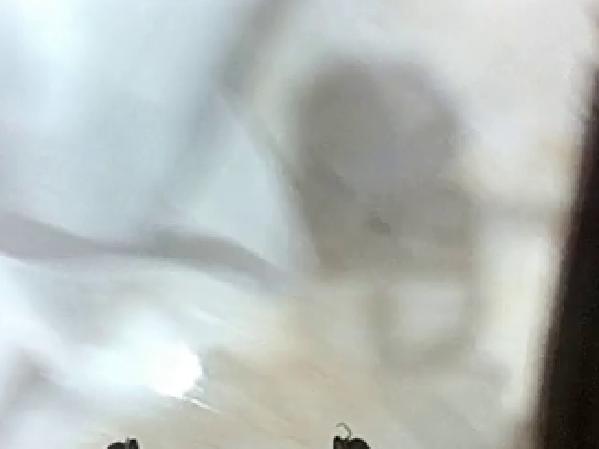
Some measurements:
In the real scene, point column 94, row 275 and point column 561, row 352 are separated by 119 mm, point to point.
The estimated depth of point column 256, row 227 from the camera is 142 mm.
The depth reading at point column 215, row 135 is 136 mm.
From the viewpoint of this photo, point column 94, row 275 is 142 mm away.
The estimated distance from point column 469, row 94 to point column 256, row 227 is 57 mm.
